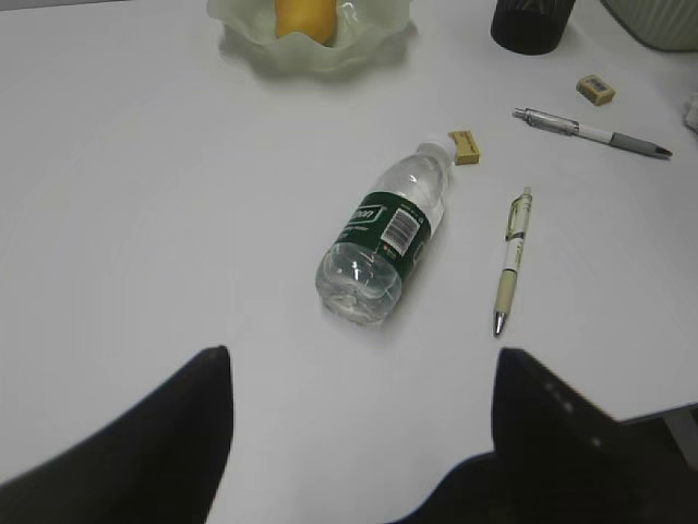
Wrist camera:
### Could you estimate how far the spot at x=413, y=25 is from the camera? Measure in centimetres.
About 61.6 centimetres.

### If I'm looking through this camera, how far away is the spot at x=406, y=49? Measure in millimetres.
About 587 millimetres.

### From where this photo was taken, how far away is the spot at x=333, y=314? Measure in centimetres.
About 38.4 centimetres.

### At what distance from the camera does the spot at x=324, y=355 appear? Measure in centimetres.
About 36.5 centimetres.

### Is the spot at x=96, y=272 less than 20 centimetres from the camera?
No.

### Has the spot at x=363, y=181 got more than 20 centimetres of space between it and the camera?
Yes.

